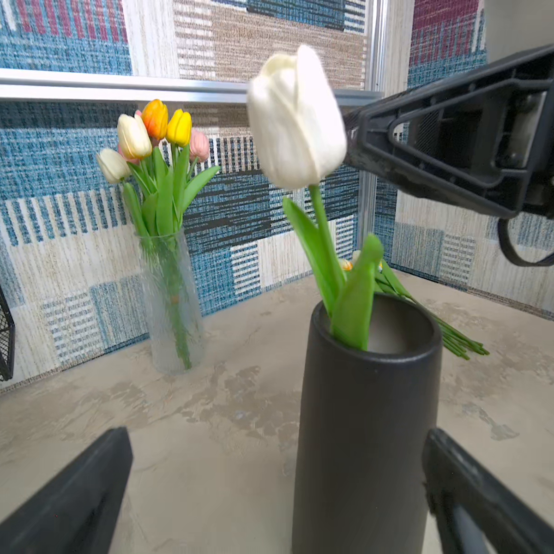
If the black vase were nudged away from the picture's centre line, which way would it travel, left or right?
right
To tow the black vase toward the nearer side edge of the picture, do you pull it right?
yes
